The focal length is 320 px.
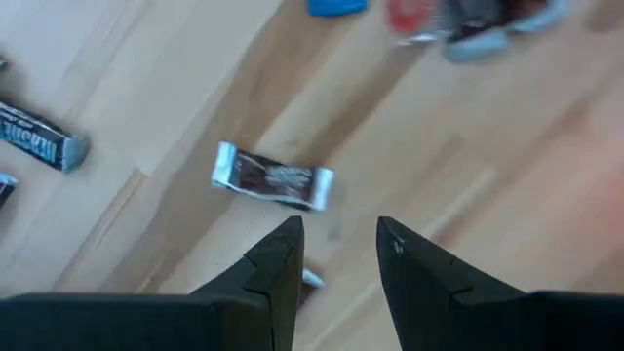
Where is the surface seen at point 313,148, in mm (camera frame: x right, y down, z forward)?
(0, -20, 214)

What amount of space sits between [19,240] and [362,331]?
0.279 metres

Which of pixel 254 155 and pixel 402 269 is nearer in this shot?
pixel 402 269

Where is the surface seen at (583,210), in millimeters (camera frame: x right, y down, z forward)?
(180, 21, 208)

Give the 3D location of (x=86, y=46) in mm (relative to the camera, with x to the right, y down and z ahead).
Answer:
(-155, -90, 212)

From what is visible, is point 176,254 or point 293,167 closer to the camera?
point 293,167

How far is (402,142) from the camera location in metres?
0.209

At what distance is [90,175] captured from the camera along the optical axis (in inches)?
9.10

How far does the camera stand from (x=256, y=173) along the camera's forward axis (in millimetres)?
213

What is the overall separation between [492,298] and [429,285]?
1.3 centimetres

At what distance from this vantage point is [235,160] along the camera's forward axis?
0.212 metres

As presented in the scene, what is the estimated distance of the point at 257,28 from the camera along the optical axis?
20.1 centimetres

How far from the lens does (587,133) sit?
0.650ft

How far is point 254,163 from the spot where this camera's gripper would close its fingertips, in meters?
0.119

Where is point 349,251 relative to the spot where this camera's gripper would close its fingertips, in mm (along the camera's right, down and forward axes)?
(15, 33, 118)

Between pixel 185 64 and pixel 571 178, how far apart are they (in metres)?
0.266

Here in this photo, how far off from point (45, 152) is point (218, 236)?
0.133 meters

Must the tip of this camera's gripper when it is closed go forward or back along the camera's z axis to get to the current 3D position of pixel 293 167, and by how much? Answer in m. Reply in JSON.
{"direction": "forward", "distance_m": 0.105}

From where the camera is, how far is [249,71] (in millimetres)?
207

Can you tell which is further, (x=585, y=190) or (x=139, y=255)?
(x=139, y=255)

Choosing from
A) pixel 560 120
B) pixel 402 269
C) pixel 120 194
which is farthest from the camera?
pixel 120 194

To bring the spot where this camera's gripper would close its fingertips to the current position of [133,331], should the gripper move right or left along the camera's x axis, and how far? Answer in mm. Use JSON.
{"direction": "left", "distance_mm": 31}

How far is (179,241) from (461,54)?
231 mm

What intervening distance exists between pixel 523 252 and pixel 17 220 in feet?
1.242

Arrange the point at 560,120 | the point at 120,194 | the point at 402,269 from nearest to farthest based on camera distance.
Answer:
the point at 402,269
the point at 560,120
the point at 120,194

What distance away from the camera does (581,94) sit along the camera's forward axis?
0.636ft

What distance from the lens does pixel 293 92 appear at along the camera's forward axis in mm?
207
